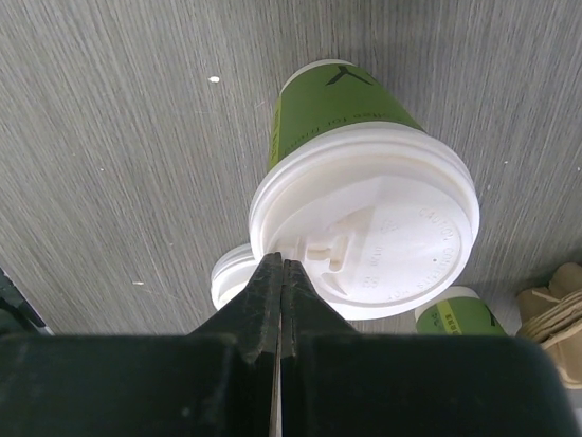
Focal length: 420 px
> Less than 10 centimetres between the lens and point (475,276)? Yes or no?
No
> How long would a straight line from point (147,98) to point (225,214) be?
Approximately 9.7 centimetres
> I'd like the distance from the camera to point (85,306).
Approximately 35.2 centimetres
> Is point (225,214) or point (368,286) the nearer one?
Point (368,286)
